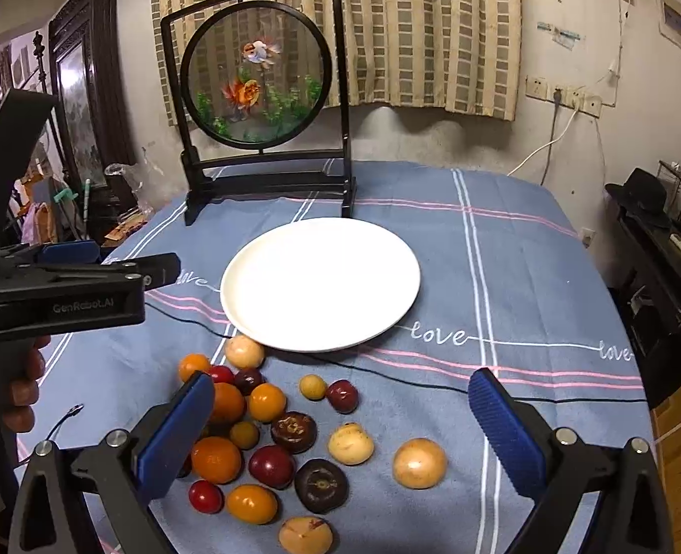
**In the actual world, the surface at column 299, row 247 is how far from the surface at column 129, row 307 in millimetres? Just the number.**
368

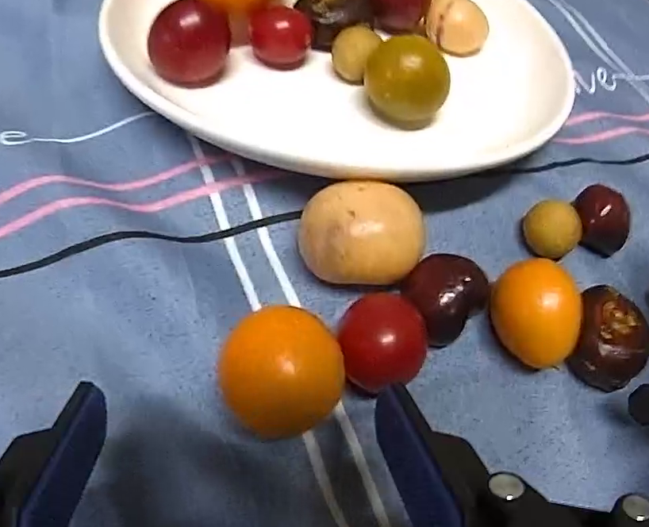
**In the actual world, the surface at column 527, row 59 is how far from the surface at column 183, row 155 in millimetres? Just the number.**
203

